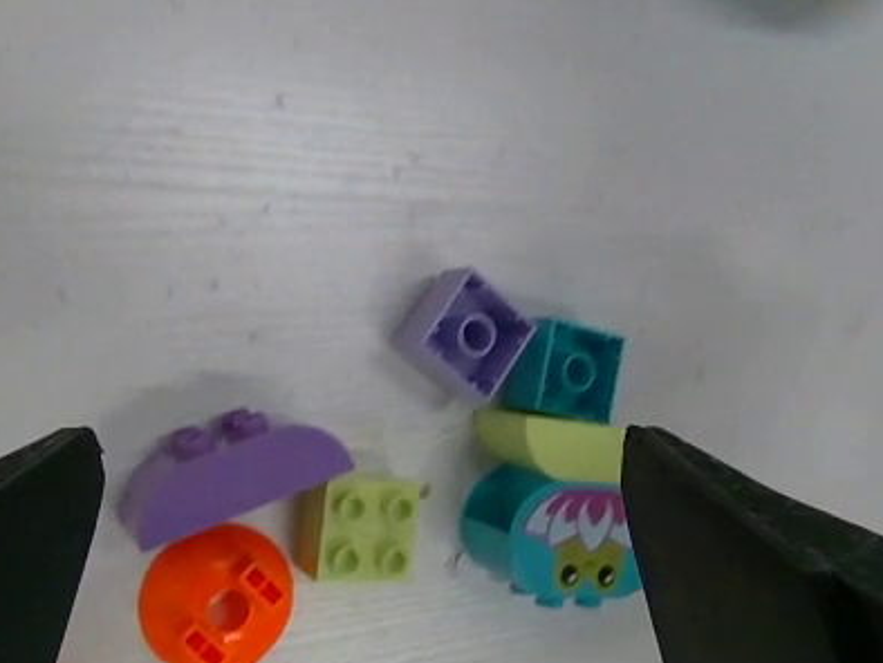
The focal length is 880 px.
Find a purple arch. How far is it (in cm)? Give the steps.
Position in the image: (231, 475)
Edge pixels: (116, 507), (324, 430)
Size in the image = sqrt((324 - 116)^2 + (507 - 430)^2) = 222 px
Actual size: about 6.4 cm
Distance = focal length * actual size / size in the image = 880 * 6.4 / 222 = 25.4 cm
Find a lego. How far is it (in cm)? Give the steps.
Position in the image: (379, 527)
Edge pixels: (295, 525), (416, 531)
Size in the image = sqrt((416 - 295)^2 + (531 - 525)^2) = 121 px
Actual size: about 3.8 cm
Distance = focal length * actual size / size in the image = 880 * 3.8 / 121 = 27.6 cm
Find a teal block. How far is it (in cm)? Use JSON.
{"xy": [552, 543], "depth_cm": 28.4}
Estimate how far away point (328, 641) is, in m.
0.28
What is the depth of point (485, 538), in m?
0.29
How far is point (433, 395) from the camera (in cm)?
29.9
